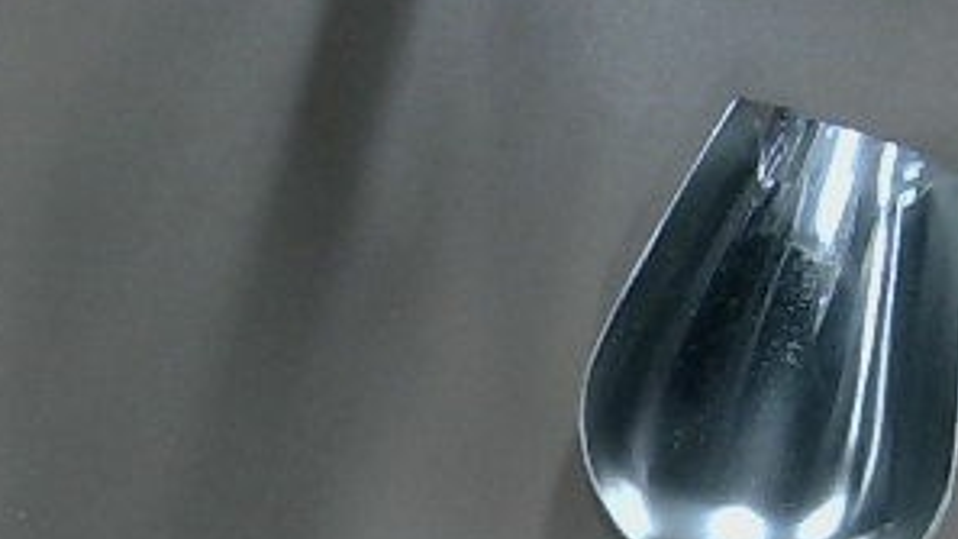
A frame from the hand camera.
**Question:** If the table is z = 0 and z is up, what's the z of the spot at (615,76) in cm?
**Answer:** approx. 0.0 cm

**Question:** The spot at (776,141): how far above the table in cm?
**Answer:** approx. 1.8 cm

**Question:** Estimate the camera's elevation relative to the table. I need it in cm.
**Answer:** approx. 41.2 cm

